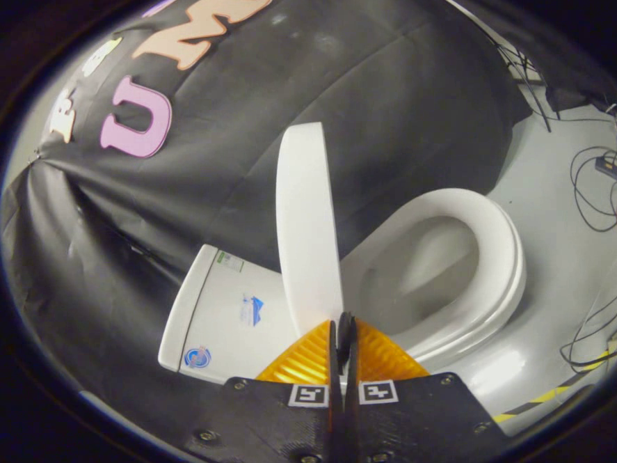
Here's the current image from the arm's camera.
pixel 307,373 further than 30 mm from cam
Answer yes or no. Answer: yes
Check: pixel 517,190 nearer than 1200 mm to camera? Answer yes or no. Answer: yes
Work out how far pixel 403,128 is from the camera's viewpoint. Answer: 553 mm
